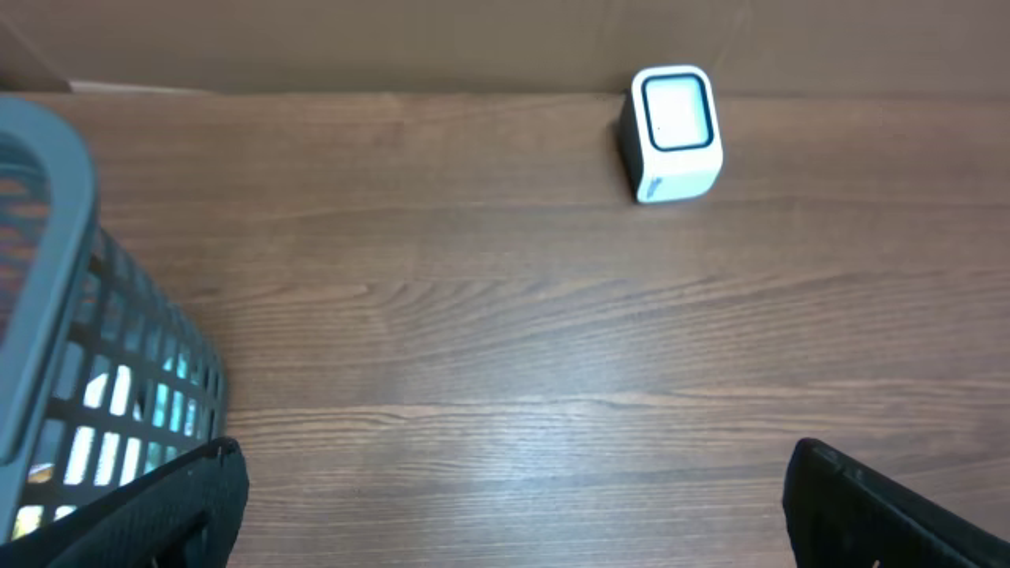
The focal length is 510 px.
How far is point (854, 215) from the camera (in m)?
0.597
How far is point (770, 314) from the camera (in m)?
0.538
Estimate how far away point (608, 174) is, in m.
0.597
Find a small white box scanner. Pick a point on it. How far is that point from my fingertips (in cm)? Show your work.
Where the fingertips would meet: pixel (502, 466), depth ≈ 9.5 cm
Small white box scanner: pixel (668, 127), depth ≈ 53.7 cm
Ahead = object depth - fingertip depth = 53.7 - 9.5 = 44.2 cm
Right of the fingertips ≈ 17.0 cm
Down from the fingertips ≈ -20.0 cm
Total distance = √(ahead² + right² + down²) = √(44.2² + 17.0² + (-20.0)²) = 51.4 cm
